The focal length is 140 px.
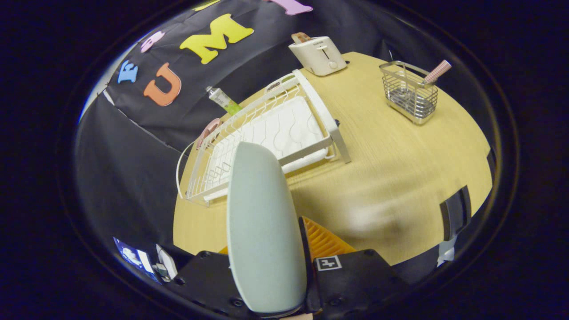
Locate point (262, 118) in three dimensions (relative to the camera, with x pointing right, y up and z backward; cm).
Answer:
(-8.0, 16.1, -41.5)

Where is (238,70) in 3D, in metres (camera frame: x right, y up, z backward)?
(-0.270, 0.575, -0.566)

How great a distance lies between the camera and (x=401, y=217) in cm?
12.1

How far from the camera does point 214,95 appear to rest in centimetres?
45.5

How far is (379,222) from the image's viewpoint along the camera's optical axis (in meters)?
0.14

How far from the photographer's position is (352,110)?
261 mm

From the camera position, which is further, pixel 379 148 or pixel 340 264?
pixel 379 148

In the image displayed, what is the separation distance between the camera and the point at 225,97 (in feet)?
1.58

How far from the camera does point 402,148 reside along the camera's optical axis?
164 millimetres

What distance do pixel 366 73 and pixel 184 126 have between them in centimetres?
109.6

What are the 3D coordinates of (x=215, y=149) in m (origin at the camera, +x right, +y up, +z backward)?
(-0.269, 0.060, -0.479)

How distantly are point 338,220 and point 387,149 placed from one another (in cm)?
14.0

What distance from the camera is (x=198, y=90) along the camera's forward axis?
23.75 inches

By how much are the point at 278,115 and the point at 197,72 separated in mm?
657

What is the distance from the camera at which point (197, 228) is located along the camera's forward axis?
33.8 centimetres

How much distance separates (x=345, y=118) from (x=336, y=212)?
0.21 meters

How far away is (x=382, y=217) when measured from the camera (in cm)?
13.7

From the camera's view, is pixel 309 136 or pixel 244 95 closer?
pixel 309 136

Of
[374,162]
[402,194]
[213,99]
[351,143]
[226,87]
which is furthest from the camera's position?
[226,87]

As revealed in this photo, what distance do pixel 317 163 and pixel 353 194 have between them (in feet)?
0.29

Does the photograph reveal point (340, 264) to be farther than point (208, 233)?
No

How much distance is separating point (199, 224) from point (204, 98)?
0.78 m

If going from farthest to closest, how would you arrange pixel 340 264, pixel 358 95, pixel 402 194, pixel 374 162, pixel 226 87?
pixel 226 87, pixel 358 95, pixel 374 162, pixel 402 194, pixel 340 264
